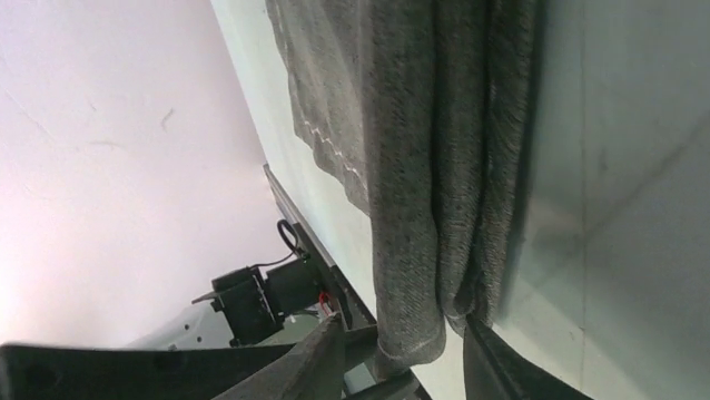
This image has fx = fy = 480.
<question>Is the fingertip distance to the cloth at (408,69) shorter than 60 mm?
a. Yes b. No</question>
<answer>b. No</answer>
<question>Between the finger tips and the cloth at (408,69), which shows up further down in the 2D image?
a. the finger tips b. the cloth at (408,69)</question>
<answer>a. the finger tips</answer>
